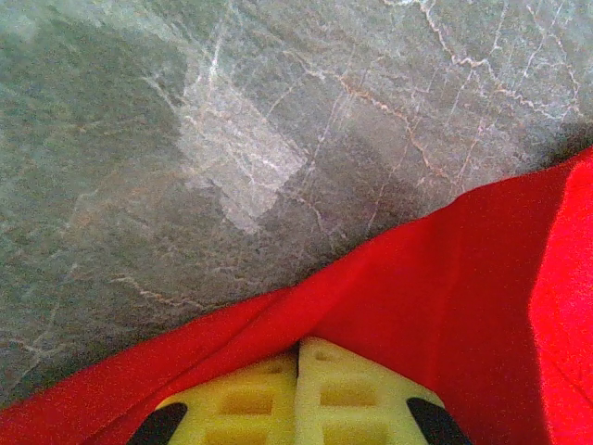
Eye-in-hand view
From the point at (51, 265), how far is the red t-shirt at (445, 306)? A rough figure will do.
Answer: 0.08 m
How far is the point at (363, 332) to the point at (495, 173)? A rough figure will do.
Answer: 0.06 m
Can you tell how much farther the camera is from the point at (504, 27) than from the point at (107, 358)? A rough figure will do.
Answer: 0.02 m
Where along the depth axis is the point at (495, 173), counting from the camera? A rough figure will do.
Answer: 0.11 m
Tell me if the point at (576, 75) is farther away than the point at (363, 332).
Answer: Yes
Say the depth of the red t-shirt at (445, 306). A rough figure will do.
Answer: 0.08 m
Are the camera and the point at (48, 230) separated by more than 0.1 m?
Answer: No
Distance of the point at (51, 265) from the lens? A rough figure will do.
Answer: 0.06 m
